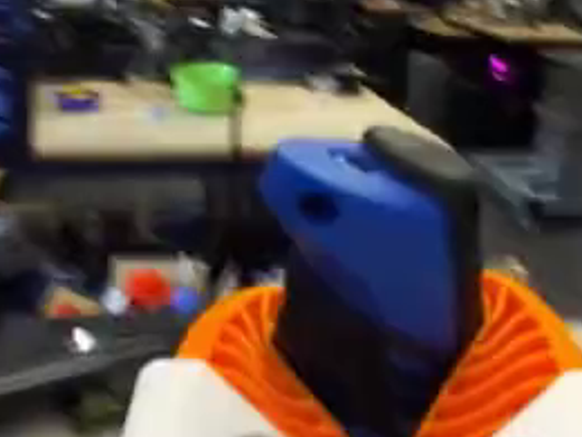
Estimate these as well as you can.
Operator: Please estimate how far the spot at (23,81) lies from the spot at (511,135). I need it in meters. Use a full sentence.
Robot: From the spot at (23,81) to the spot at (511,135) it is 3.54 meters.
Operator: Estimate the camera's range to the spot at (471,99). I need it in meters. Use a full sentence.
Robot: From the lens, the spot at (471,99) is about 4.48 meters away.
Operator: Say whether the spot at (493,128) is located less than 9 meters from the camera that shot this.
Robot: yes
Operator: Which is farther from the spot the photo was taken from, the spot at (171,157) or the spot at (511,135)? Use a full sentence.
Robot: Of the spot at (171,157) and the spot at (511,135), the one sitting further away is the spot at (511,135).
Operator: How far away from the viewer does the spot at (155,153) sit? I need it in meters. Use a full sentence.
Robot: The camera sees the spot at (155,153) at a depth of 1.99 meters.
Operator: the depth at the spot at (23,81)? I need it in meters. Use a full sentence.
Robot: By my estimate, the spot at (23,81) is 1.41 meters from the camera.
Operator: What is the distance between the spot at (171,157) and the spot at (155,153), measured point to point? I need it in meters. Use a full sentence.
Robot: The distance of the spot at (171,157) from the spot at (155,153) is about 0.04 meters.
